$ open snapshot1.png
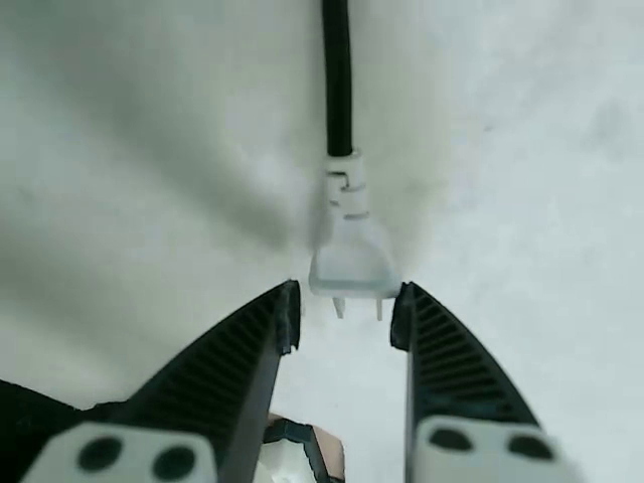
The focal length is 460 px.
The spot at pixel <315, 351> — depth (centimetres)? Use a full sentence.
The spot at pixel <315, 351> has a depth from the camera of 16.3 cm.
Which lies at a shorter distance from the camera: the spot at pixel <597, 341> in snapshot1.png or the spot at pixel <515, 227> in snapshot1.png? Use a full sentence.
Out of the spot at pixel <597, 341> in snapshot1.png and the spot at pixel <515, 227> in snapshot1.png, closest to the camera is the spot at pixel <515, 227> in snapshot1.png.
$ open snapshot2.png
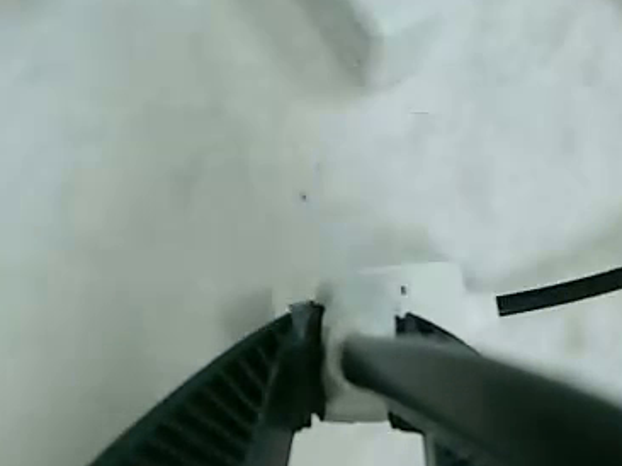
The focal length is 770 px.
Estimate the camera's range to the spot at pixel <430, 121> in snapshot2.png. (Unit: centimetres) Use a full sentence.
Measured from the camera, the spot at pixel <430, 121> in snapshot2.png is 23.0 cm away.
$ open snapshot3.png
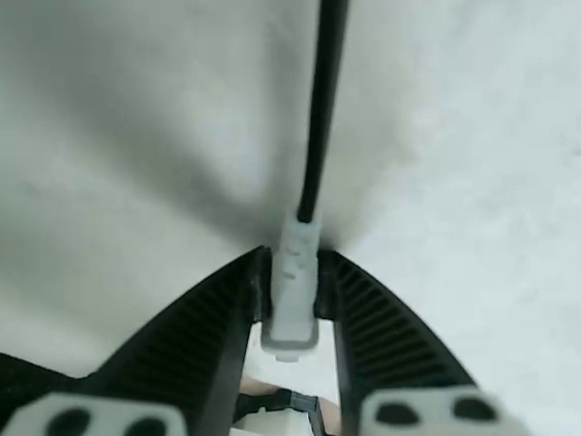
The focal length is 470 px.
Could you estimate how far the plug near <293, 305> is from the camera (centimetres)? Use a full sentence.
The camera sees the plug near <293, 305> at a depth of 11.7 cm.
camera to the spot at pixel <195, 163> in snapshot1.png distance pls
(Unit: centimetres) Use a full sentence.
Seen from the camera, the spot at pixel <195, 163> in snapshot1.png lies at a depth of 11.4 cm.
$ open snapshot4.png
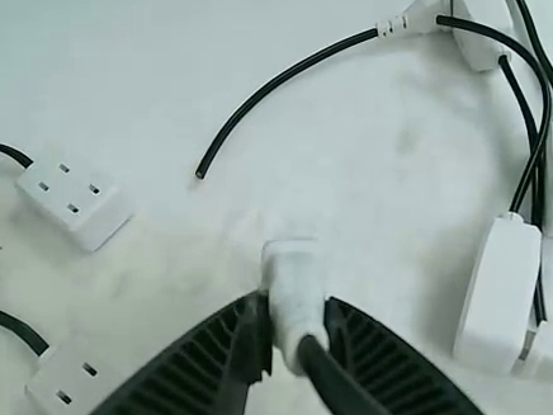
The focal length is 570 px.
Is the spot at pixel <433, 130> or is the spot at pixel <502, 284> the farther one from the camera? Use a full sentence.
Out of the spot at pixel <433, 130> and the spot at pixel <502, 284>, the one further from the camera is the spot at pixel <433, 130>.
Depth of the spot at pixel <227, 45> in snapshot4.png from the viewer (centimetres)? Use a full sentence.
The spot at pixel <227, 45> in snapshot4.png has a depth from the camera of 32.5 cm.
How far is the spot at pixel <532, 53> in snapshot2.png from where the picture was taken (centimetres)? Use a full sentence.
The distance between the lens and the spot at pixel <532, 53> in snapshot2.png is 22.8 cm.
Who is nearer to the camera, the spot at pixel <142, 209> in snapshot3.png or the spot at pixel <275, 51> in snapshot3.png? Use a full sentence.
From the camera's viewpoint, the closer of the spot at pixel <142, 209> in snapshot3.png and the spot at pixel <275, 51> in snapshot3.png is the spot at pixel <275, 51> in snapshot3.png.
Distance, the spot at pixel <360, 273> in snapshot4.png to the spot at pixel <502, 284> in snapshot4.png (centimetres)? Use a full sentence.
The vector from the spot at pixel <360, 273> in snapshot4.png to the spot at pixel <502, 284> in snapshot4.png has a length of 6.0 cm.
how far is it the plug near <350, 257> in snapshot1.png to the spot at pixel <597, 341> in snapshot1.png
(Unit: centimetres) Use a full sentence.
The straight-line distance between the plug near <350, 257> in snapshot1.png and the spot at pixel <597, 341> in snapshot1.png is 8.0 cm.
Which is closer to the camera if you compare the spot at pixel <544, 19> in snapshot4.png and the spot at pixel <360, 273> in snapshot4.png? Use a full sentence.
The nearer to the camera, of the spot at pixel <544, 19> in snapshot4.png and the spot at pixel <360, 273> in snapshot4.png, is the spot at pixel <360, 273> in snapshot4.png.
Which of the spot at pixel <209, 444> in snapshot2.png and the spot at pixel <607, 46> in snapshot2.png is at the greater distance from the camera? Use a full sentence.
Out of the spot at pixel <209, 444> in snapshot2.png and the spot at pixel <607, 46> in snapshot2.png, the one further from the camera is the spot at pixel <607, 46> in snapshot2.png.
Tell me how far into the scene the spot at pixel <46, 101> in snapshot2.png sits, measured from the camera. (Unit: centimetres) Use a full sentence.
The depth of the spot at pixel <46, 101> in snapshot2.png is 25.1 cm.
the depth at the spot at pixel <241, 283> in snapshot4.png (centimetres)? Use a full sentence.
The depth of the spot at pixel <241, 283> in snapshot4.png is 24.7 cm.
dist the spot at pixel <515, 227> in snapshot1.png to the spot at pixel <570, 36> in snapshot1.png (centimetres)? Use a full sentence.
From the spot at pixel <515, 227> in snapshot1.png to the spot at pixel <570, 36> in snapshot1.png it is 4.5 cm.
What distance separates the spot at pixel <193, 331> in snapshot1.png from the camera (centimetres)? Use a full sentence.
From the lens, the spot at pixel <193, 331> in snapshot1.png is about 16.5 cm away.
